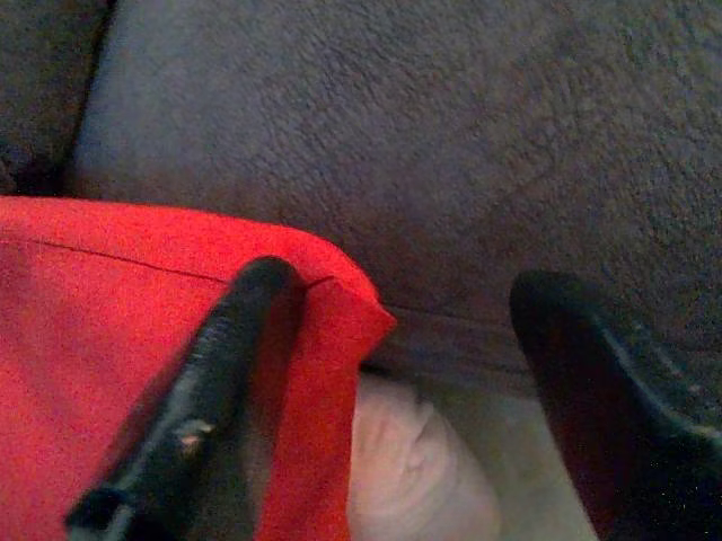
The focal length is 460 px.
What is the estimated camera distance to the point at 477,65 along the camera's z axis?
0.402 feet

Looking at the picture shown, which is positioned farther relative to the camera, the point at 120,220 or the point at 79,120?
the point at 79,120

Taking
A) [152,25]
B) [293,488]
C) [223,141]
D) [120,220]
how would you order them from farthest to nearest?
[152,25]
[223,141]
[120,220]
[293,488]

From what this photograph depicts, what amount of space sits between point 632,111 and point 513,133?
0.028m

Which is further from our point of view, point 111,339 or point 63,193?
point 63,193

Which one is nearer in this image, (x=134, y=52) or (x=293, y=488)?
(x=293, y=488)

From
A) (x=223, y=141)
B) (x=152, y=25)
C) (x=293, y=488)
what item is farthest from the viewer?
(x=152, y=25)

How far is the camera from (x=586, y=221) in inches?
4.71

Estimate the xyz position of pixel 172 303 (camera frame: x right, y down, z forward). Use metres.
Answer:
(-0.045, 0.010, 0.110)

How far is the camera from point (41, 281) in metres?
0.132

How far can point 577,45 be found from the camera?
0.370 ft

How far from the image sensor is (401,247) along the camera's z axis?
0.142m

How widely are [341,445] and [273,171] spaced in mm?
89

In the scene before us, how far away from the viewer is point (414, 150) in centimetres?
13.2

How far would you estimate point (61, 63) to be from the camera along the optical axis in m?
0.208

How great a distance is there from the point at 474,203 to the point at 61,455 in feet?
0.432

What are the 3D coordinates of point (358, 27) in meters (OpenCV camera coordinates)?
(0.000, -0.073, 0.141)

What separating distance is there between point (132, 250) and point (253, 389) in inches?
2.92

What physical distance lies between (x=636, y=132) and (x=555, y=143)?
0.018 m

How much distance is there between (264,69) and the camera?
0.158 meters

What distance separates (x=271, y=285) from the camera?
8.4 centimetres

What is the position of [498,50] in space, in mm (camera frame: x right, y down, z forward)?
(37, -57, 120)

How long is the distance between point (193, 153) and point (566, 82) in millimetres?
128
